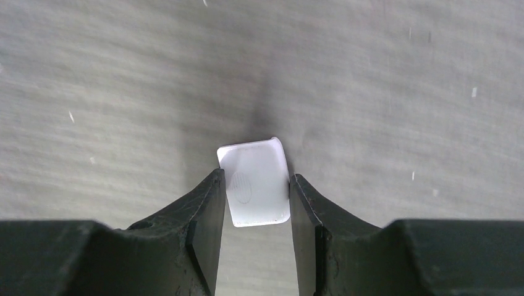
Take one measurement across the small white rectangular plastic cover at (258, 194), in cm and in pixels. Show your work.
Real size ≈ 4.8 cm
Edges: (248, 143), (265, 224)
Size in pixels = sqrt((265 - 248)^2 + (224 - 143)^2) = 83 px
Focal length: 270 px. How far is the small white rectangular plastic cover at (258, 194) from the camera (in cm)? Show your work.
Depth = focal length * real size / size in pixels = 270 * 4.8 / 83 = 15.6 cm
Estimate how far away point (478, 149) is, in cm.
16.2
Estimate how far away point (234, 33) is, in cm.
12.9
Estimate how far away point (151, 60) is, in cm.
12.9
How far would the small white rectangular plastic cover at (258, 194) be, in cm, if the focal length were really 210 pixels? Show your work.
Depth = focal length * real size / size in pixels = 210 * 4.8 / 83 = 12.1 cm
